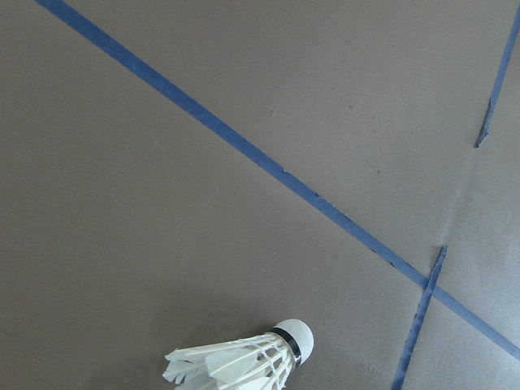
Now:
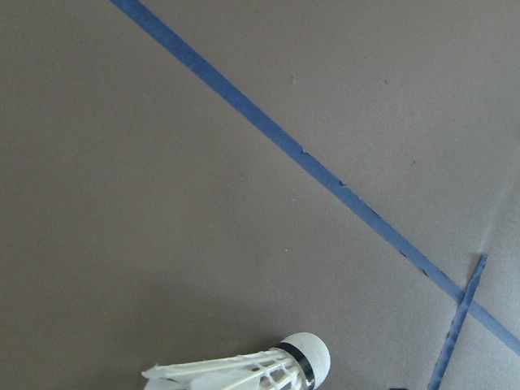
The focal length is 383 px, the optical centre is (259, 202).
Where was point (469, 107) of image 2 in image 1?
[424, 121]
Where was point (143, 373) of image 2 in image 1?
[166, 356]
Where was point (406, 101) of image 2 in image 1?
[369, 122]
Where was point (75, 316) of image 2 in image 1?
[111, 315]
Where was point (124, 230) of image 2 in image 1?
[144, 245]
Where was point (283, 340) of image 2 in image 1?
[275, 325]
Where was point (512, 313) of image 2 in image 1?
[472, 294]
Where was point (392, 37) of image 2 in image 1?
[354, 69]
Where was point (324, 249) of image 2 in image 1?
[305, 250]
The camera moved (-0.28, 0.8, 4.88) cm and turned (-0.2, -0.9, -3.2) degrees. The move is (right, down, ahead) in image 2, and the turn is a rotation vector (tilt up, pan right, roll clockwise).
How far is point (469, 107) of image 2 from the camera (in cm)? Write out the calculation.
In image 1: (424, 121)
Lens distortion: small
Corrected for the turn = (424, 121) rotated by (0.2, 0.9, 3.2) degrees = (436, 129)
Parallax in x = 436 - 469 = -33 px
Pixels from centre = 436 - 259 = 177 px
Depth = (focal length × move right - pixels from centre × move ahead) / parallax = (383 × (-0.28) - 177 × 4.88) / (-33) = (-107.24 - 863.76) / (-33) = -971 / (-33) = 29.4 cm
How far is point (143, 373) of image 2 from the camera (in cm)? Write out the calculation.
In image 1: (166, 356)
Lens distortion: small
Corrected for the turn = (166, 356) rotated by (0.2, 0.9, 3.2) degrees = (164, 349)
Parallax in y = 349 - 373 = -24 px
Pixels from centre = 349 - 202 = 147 px
Depth = (focal length × move down - pixels from centre × move ahead) / parallax = (383 × 0.8 - 147 × 4.88) / (-24) = (306.4 - 717.36) / (-24) = -410.96 / (-24) = 17.1 cm
